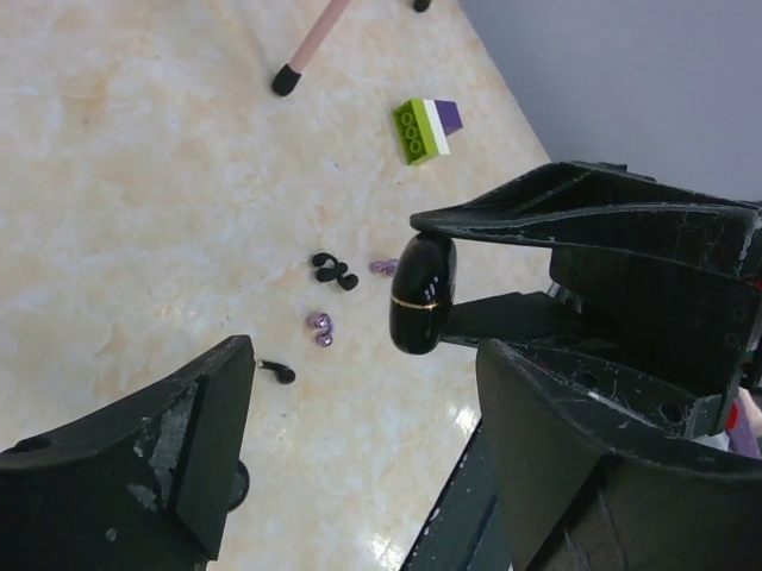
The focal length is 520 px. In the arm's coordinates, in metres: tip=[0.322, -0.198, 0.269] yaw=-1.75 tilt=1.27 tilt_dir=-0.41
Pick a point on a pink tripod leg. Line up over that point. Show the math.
Pink tripod leg: at (283, 83)
Going straight down, the gripper lands at: (138, 413)
Offset right in the picture ≈ 0.081 m
Offset up in the picture ≈ 0.294 m
Picture right, in the arm's axes = (cos(yaw), sin(yaw)) = (cos(-1.75), sin(-1.75)) = (-0.178, -0.984)
Picture up, in the arm's axes = (-sin(yaw), cos(yaw)) = (0.984, -0.178)
Move = offset right × picture right + offset up × picture up = 0.081 × (-0.178, -0.984) + 0.294 × (0.984, -0.178) = (0.275, -0.132) m
New position = tip + move = (0.322, -0.198) + (0.275, -0.132) = (0.597, -0.330) m
Length of the move = √(0.275² + (-0.132)²) = 0.305 m
Already lined up (within 0.02 m)? 0.305 ≥ 0.02, so no
